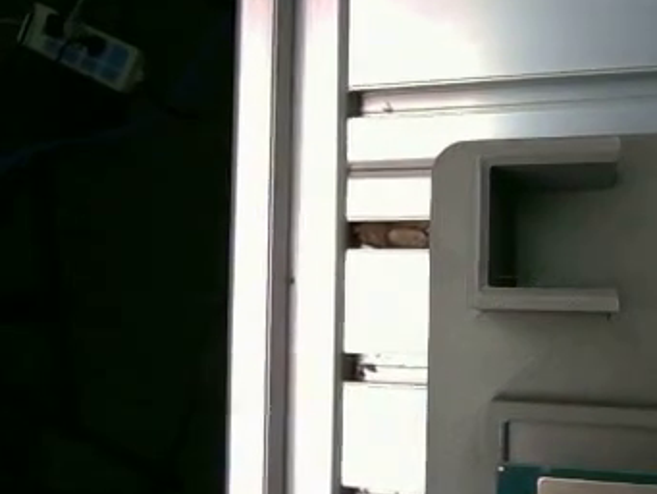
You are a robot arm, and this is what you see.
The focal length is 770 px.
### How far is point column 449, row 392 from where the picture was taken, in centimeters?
22.1cm.

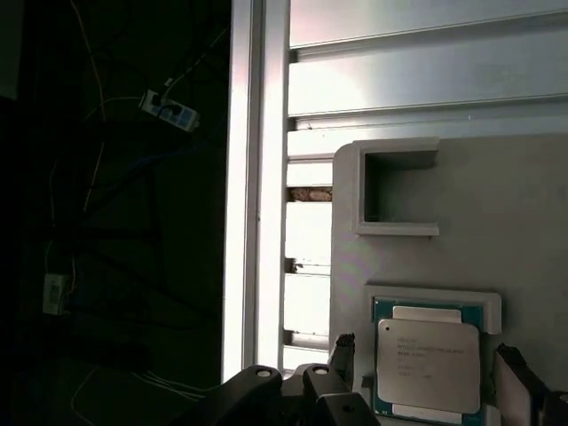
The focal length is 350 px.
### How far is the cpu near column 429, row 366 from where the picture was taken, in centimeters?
15.4cm.

